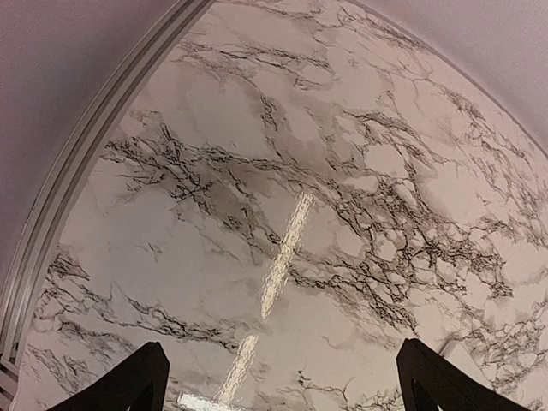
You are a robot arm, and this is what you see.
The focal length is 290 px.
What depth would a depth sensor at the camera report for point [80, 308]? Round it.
around 20 cm

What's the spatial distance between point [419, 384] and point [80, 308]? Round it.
around 25 cm

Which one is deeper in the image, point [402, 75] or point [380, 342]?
point [402, 75]

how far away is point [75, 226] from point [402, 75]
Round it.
around 42 cm

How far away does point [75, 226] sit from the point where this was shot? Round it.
around 21 cm

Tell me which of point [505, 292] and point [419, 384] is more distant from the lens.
point [505, 292]

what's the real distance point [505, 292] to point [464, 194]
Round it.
around 16 cm

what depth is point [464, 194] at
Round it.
around 32 cm

